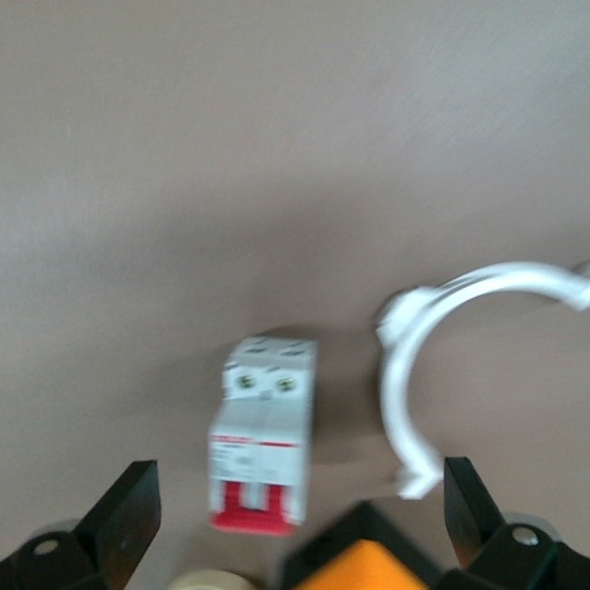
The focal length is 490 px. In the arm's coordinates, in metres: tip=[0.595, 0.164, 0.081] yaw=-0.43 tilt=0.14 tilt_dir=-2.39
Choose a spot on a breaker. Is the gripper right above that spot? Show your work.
Breaker: pixel (262, 451)
Going straight down, the gripper lands at: (314, 394)
Error right in the picture ≈ -0.020 m
Error up in the picture ≈ -0.012 m
Picture right, in the arm's axes = (cos(yaw), sin(yaw)) = (cos(-0.43), sin(-0.43)) = (0.909, -0.417)
Picture up, in the arm's axes = (-sin(yaw), cos(yaw)) = (0.417, 0.909)
Move = error right * picture right + error up * picture up = -0.020 * (0.909, -0.417) + (-0.012) * (0.417, 0.909) = (-0.023, -0.003) m
Goal = tip + move = (0.595, 0.164) + (-0.023, -0.003) = (0.572, 0.161) m
Length of the move = sqrt((-0.023)^2 + (-0.003)^2) = 0.023 m
Lined up (within 0.02 m)? 0.023 >= 0.02, so no
